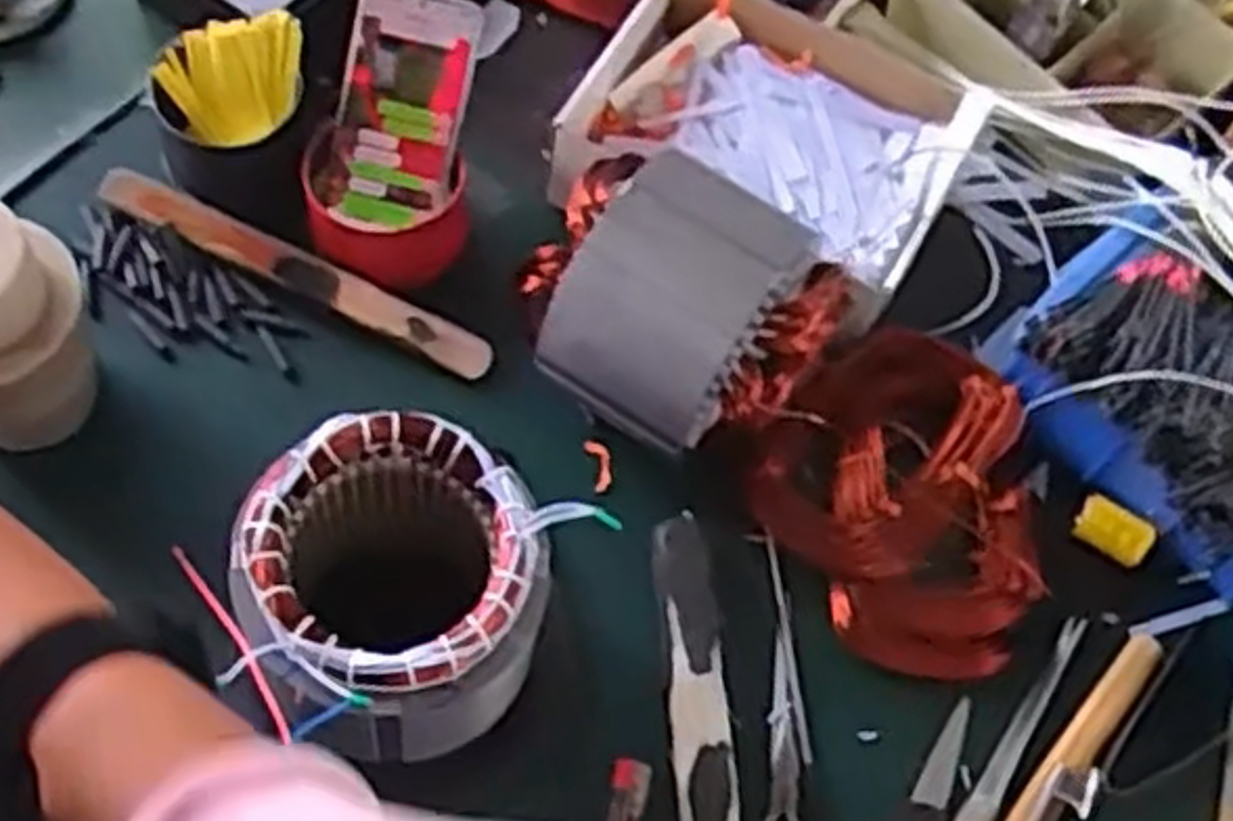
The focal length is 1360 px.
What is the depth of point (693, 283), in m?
0.737
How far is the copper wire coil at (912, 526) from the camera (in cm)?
82.5
